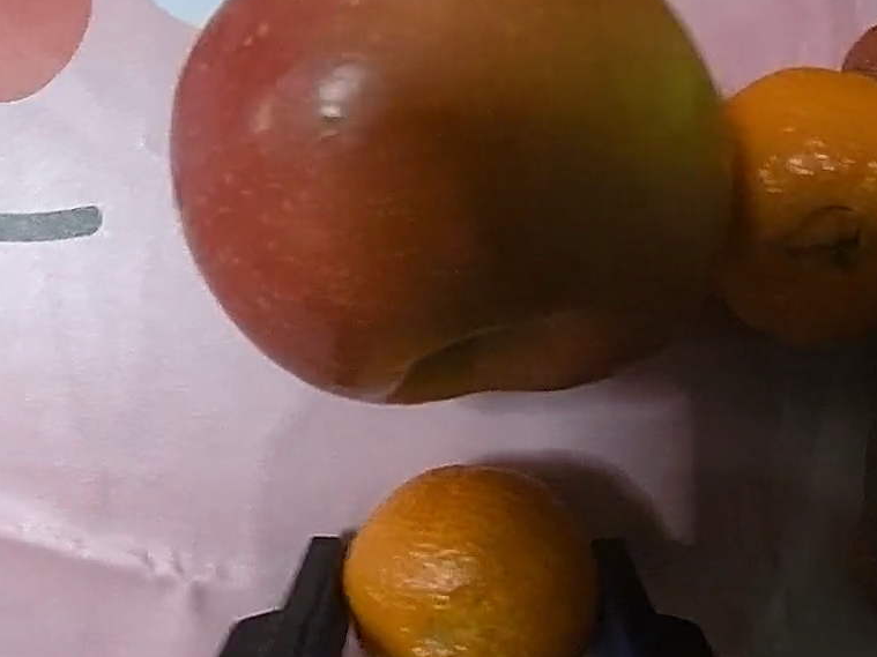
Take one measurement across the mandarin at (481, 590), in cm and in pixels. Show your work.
Actual size: about 3.8 cm
Opposite edges: (343, 590), (596, 590)
Size in the image = 596 - 343 = 253 px
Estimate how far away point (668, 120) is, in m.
0.064
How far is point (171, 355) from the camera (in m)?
0.121
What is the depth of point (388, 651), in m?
0.099
